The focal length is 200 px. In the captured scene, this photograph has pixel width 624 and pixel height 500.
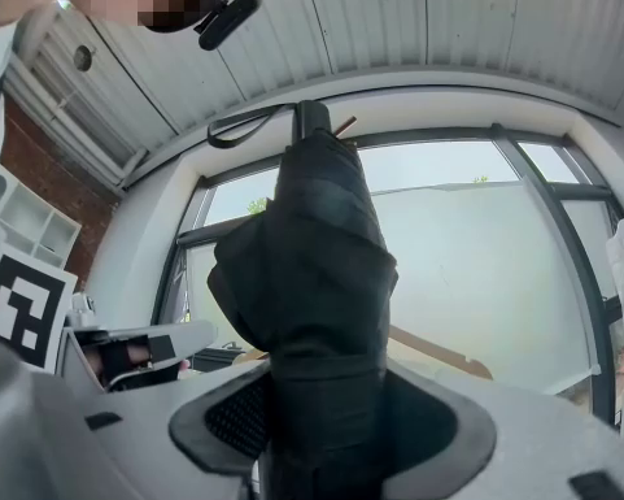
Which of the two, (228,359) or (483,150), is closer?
(228,359)

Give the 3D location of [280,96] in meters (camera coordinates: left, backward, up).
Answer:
(0.240, -1.244, 1.116)

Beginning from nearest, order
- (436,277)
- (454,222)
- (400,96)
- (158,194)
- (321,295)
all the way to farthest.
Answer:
1. (321,295)
2. (436,277)
3. (454,222)
4. (400,96)
5. (158,194)

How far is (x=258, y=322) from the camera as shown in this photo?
86mm

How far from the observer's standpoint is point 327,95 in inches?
48.11

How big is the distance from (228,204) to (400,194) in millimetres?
1339

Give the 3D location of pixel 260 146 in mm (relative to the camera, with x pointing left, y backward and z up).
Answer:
(432, -1514, 854)

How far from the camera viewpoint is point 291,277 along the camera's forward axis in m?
0.084

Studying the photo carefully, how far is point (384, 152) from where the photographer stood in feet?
4.376

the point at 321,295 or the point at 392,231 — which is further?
the point at 392,231

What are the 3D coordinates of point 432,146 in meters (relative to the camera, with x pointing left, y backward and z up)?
(-0.890, -1.242, 0.802)

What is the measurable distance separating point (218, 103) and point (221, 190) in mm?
781

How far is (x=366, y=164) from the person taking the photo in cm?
132.1

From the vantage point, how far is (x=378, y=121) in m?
1.271

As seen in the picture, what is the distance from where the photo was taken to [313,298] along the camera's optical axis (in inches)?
3.20

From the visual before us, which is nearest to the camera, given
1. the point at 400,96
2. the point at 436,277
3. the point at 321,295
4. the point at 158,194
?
the point at 321,295

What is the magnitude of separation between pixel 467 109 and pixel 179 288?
8.236 feet

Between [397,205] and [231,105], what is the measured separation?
160.5cm

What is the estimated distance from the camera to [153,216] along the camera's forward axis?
1243 millimetres

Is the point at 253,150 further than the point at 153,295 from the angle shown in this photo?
Yes

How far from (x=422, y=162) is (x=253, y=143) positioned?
1290 mm

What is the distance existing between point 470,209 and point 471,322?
62.2cm

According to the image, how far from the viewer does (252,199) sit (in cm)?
154.2
